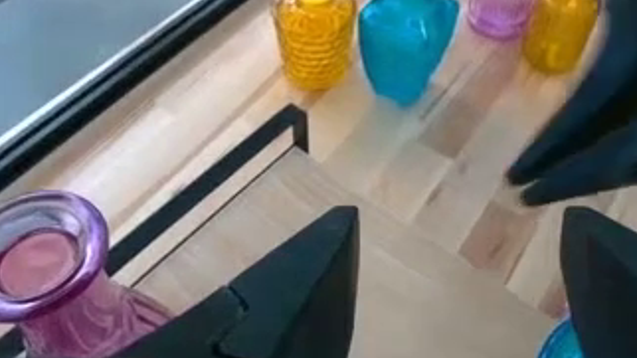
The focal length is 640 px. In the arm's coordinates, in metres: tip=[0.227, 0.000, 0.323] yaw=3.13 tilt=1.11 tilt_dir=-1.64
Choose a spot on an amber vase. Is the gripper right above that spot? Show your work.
Amber vase: pixel (313, 10)
Going straight down, the gripper lands: below the image
Error right in the image ≈ -0.064 m
Error up in the image ≈ 0.368 m
Image right, in the arm's axes = (cos(yaw), sin(yaw)) = (cos(3.13), sin(3.13)) = (-1.000, 0.012)
Image up, in the arm's axes = (-sin(yaw), cos(yaw)) = (-0.012, -1.000)
Move = error right × image right + error up × image up = -0.064 × (-1.000, 0.012) + 0.368 × (-0.012, -1.000) = (0.060, -0.369) m
Goal = tip + move = (0.227, 0.000) + (0.060, -0.369) = (0.287, -0.369) m
Length of the move = √(0.060² + (-0.369)²) = 0.374 m
Lined up (within 0.02 m)? 0.374 ≥ 0.02, so no
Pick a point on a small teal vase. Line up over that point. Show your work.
Small teal vase: pixel (410, 16)
Going straight down, the gripper lands: below the image
Error right in the image ≈ 0.015 m
Error up in the image ≈ 0.353 m
Image right, in the arm's axes = (cos(yaw), sin(yaw)) = (cos(3.13), sin(3.13)) = (-1.000, 0.012)
Image up, in the arm's axes = (-sin(yaw), cos(yaw)) = (-0.012, -1.000)
Move = error right × image right + error up × image up = 0.015 × (-1.000, 0.012) + 0.353 × (-0.012, -1.000) = (-0.019, -0.353) m
Goal = tip + move = (0.227, 0.000) + (-0.019, -0.353) = (0.208, -0.353) m
Length of the move = √((-0.019)² + (-0.353)²) = 0.354 m
Lined up to begin with (within 0.02 m)? 0.354 ≥ 0.02, so no
